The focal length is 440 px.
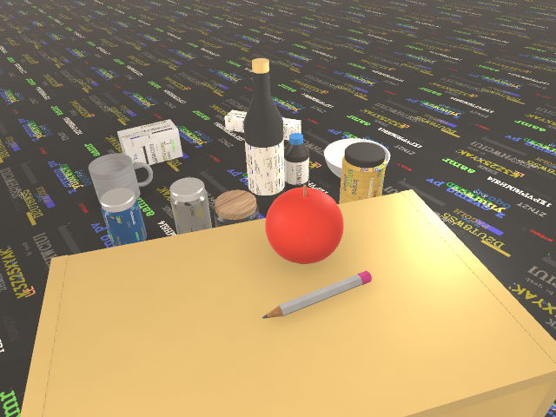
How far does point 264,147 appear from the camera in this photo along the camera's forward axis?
83.2 centimetres

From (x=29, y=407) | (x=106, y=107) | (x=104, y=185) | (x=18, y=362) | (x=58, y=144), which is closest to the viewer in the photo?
(x=29, y=407)

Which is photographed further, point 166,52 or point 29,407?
point 166,52

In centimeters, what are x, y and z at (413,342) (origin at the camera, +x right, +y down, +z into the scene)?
(9.5, 9.5, 31.1)

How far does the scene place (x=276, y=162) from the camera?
86.1 centimetres

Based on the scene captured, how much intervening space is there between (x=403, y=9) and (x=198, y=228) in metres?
2.00

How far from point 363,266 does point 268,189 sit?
53.1 cm

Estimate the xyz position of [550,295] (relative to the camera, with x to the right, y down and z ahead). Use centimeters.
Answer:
(44.3, 14.2, 71.8)

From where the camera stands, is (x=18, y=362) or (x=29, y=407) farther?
(x=18, y=362)

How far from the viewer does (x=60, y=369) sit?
0.988 feet

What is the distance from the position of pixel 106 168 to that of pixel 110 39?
1.28m

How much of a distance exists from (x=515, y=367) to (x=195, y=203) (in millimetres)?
583

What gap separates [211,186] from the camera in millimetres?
1004

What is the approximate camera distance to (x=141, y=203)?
0.96 meters

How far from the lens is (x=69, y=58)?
70.27 inches

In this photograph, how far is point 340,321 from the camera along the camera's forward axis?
1.075 feet

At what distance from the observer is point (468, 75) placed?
152.2cm
